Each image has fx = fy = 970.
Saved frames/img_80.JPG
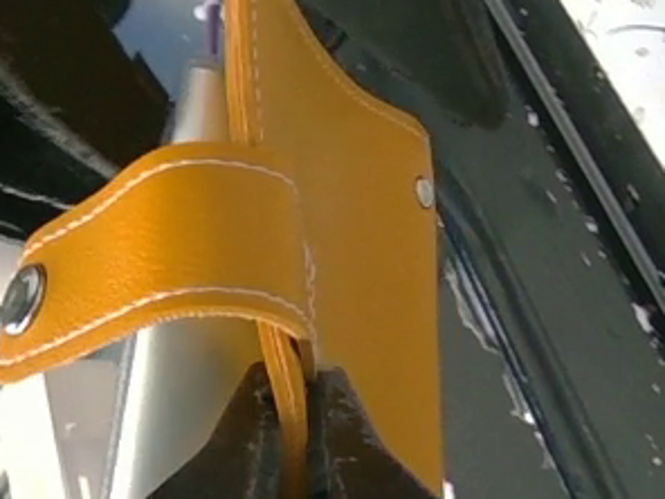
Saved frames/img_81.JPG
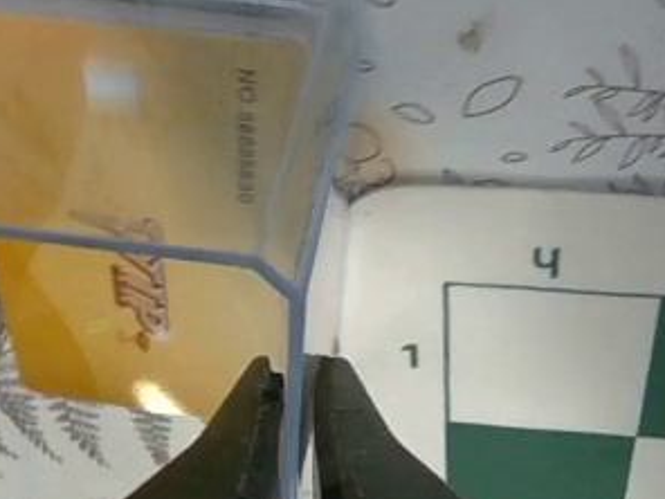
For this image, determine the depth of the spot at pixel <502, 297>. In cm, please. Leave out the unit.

17.8

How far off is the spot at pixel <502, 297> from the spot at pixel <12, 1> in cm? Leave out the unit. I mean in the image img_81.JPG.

9.8

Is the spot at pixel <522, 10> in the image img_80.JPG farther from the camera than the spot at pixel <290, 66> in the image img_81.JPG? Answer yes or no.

yes

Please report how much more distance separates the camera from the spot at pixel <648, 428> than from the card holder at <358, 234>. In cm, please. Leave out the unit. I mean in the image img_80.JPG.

15.9

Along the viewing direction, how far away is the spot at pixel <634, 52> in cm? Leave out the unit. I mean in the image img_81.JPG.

14.4

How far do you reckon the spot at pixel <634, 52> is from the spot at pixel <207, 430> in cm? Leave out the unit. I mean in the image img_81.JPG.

8.3

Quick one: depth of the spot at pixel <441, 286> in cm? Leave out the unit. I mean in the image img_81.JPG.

17.9

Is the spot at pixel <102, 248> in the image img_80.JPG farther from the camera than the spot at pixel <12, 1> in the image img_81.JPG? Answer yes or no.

no

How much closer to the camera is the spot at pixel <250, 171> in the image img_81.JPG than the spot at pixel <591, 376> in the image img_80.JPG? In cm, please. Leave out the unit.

18.9

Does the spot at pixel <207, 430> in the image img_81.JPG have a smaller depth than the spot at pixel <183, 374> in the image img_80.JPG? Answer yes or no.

yes

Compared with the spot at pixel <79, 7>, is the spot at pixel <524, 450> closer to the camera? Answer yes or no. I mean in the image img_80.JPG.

no

